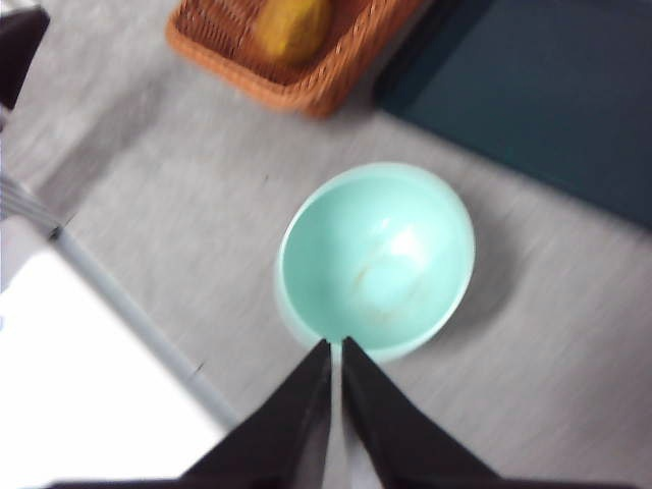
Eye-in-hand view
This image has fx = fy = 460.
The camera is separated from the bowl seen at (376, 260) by 33.0 centimetres.
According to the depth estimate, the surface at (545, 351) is 27.6 centimetres from the camera.
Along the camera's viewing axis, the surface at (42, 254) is 44.7 centimetres out.
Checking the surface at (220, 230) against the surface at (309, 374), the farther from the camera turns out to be the surface at (220, 230).
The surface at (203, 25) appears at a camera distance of 43.2 centimetres.
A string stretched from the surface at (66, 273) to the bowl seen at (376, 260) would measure 29.6 centimetres.
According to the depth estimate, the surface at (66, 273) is 42.9 centimetres from the camera.
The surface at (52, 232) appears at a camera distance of 46.1 centimetres.
